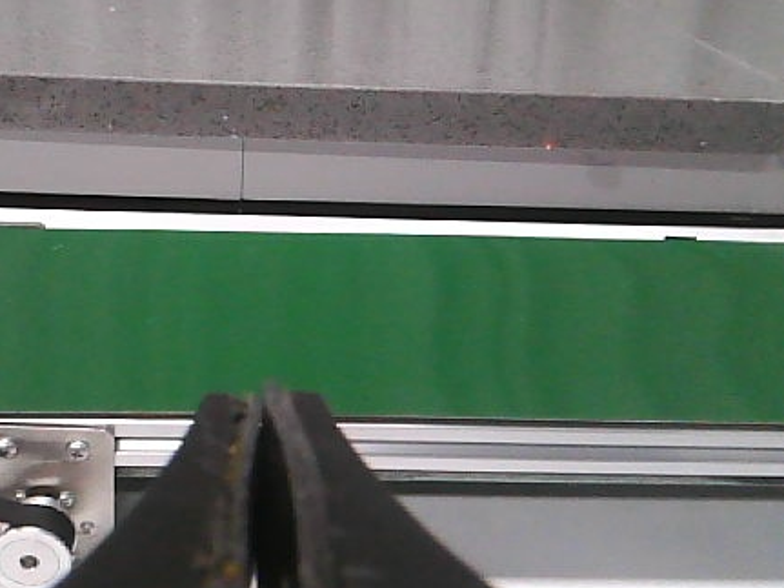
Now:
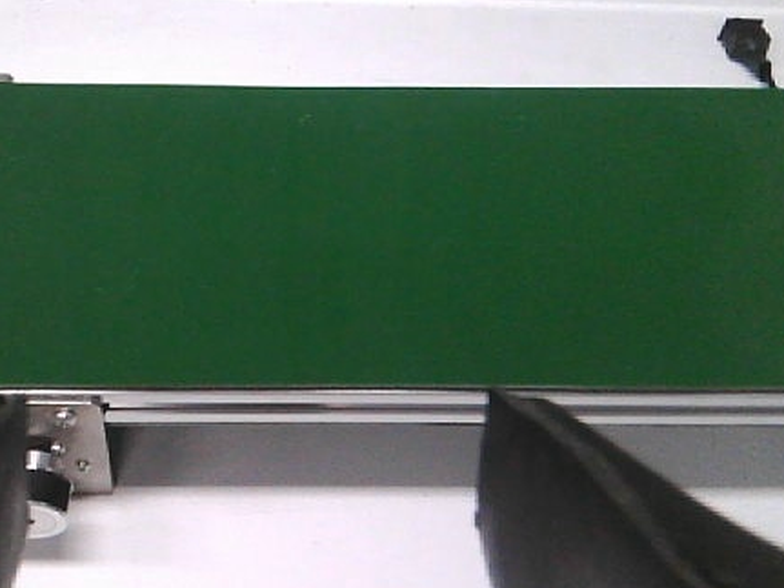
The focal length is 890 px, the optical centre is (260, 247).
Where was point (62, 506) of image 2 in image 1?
[69, 545]
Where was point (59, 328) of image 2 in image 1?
[78, 376]
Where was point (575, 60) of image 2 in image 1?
hidden
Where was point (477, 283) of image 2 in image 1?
[465, 352]
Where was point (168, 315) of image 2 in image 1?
[181, 369]
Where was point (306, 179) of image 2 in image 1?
[304, 287]
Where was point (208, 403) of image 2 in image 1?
hidden
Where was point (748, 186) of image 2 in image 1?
[697, 296]
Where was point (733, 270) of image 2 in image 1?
[696, 346]
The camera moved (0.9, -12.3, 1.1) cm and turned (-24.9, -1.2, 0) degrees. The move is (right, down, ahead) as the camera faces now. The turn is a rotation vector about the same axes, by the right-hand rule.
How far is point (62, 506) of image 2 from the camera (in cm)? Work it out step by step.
Same point in image 1: (69, 545)
Lens distortion: small
Corrected for the turn = (69, 545) rotated by (24.9, 1.2, 0) degrees = (97, 147)
Disparity in y = 147 - 506 = -359 px
Pixels from centre = 147 - 247 = -100 px
Depth = (focal length * move down - pixels from centre * move ahead) / disparity = (890 * (-12.3) - (-100) * 1.1) / (-359) = (-10947 - (-110)) / (-359) = -10837 / (-359) = 30.2 cm
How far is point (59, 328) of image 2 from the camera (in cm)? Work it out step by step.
Same point in image 1: (78, 376)
Lens distortion: small
Corrected for the turn = (78, 376) rotated by (24.9, 1.2, 0) degrees = (92, -19)
Disparity in y = -19 - 328 = -347 px
Pixels from centre = -19 - 247 = -266 px
Depth = (focal length * move down - pixels from centre * move ahead) / disparity = (890 * (-12.3) - (-266) * 1.1) / (-347) = (-10947 - (-292.6)) / (-347) = -10654.4 / (-347) = 30.7 cm
